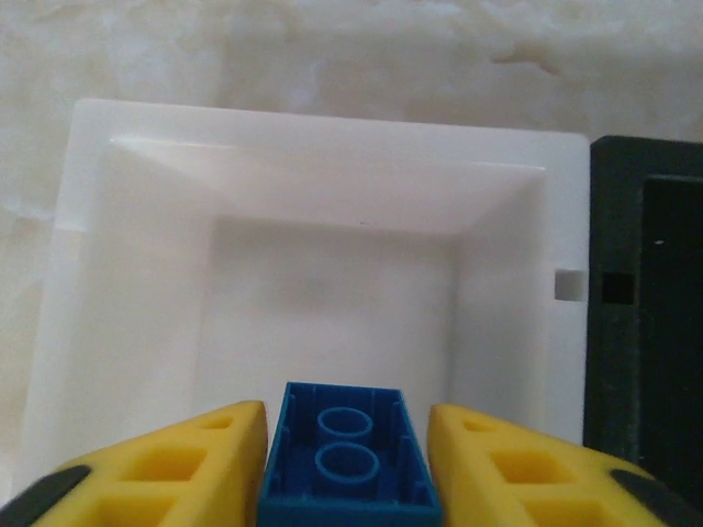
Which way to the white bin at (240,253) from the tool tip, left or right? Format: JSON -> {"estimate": "left"}
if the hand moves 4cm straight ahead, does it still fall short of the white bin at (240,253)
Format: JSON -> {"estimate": true}
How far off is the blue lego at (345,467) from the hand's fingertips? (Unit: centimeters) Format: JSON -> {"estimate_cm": 1.1}
